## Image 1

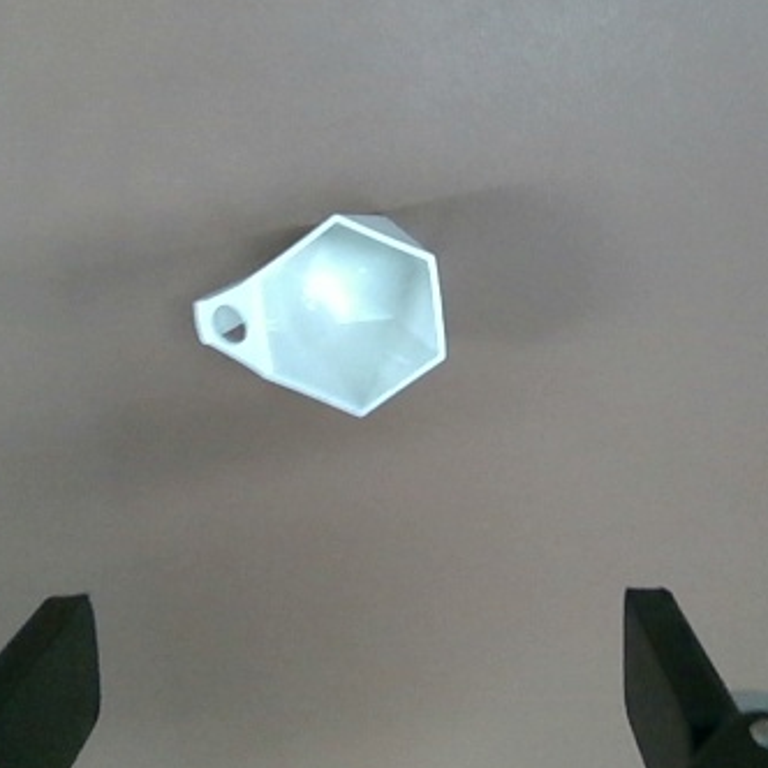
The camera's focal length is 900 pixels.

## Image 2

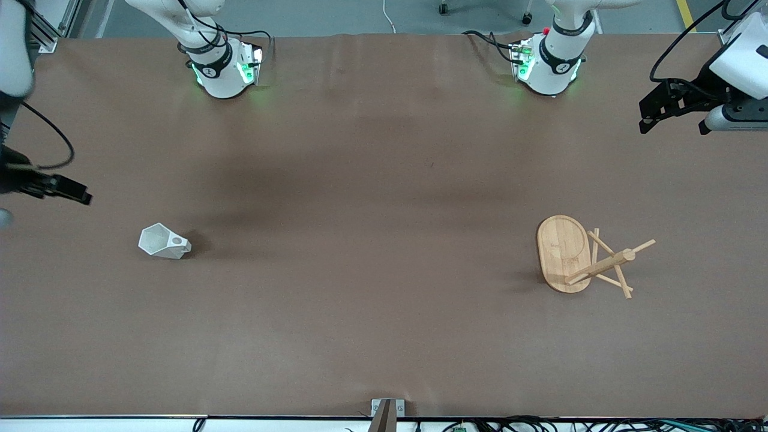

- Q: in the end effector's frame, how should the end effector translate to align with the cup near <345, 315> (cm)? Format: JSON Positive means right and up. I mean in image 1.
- {"right_cm": -2.5, "up_cm": 0.6}
